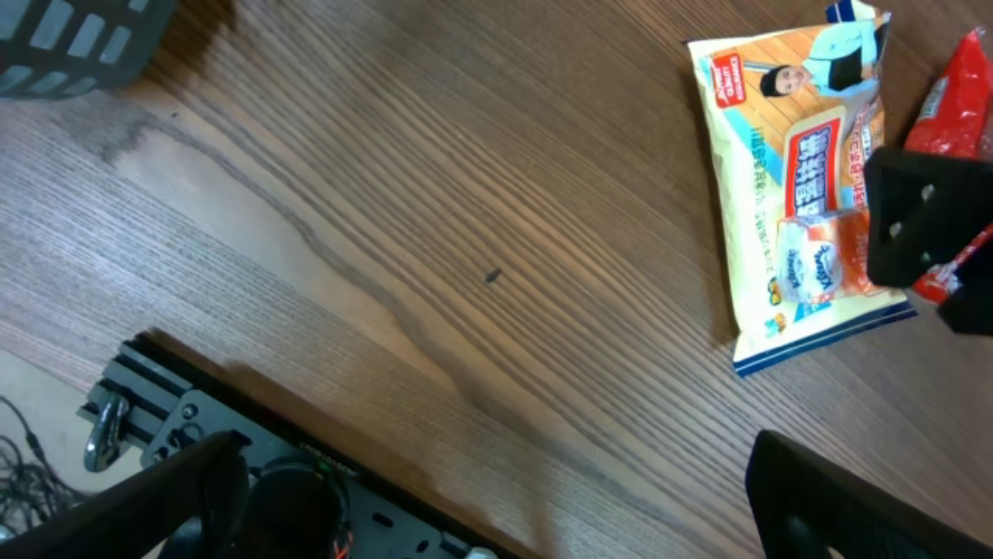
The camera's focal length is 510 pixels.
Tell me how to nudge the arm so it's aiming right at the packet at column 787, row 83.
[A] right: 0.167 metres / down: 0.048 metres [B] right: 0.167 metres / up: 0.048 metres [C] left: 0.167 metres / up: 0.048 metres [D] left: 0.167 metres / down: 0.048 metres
B
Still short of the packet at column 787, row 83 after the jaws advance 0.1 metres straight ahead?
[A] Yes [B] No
A
